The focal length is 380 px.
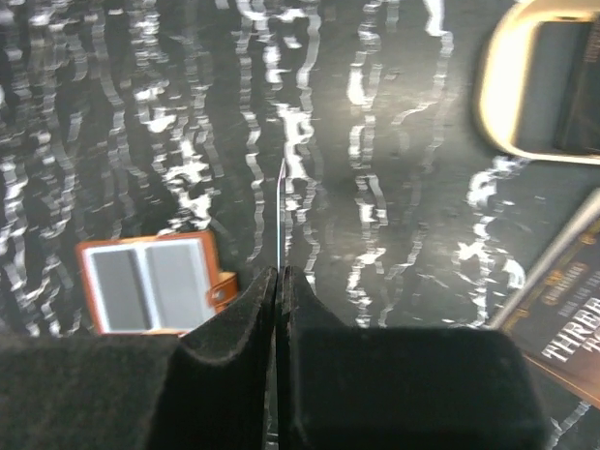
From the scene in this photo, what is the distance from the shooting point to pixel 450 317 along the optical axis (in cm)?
32.2

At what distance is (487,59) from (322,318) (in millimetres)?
262

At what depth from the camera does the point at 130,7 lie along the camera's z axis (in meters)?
0.334

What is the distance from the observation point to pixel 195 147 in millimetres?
346

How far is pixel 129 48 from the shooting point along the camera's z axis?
0.342m

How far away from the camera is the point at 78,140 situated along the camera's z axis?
1.230 ft

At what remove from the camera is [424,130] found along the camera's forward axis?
0.296 metres

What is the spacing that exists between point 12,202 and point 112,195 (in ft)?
0.435

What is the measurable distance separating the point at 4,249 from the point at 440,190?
1.545ft

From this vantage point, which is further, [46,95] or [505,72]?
[46,95]

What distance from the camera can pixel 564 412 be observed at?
315 mm

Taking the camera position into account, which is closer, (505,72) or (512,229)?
(505,72)

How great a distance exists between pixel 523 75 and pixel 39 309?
531 mm

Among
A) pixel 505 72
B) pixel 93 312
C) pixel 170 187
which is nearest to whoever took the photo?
pixel 505 72

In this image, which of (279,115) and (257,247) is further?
(257,247)

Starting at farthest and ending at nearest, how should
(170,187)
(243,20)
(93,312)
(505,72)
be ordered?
1. (93,312)
2. (170,187)
3. (243,20)
4. (505,72)

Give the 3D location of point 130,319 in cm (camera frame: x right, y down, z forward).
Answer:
(-17.7, 9.9, 39.3)

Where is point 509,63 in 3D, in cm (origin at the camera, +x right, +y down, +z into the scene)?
(14.4, -11.1, 26.0)

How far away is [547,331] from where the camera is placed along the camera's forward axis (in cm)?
29.7

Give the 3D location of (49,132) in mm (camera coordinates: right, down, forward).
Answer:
(-253, -94, 381)

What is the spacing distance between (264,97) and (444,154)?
6.06 inches

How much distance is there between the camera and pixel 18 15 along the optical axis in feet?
1.188

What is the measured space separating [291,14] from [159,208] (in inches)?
8.29
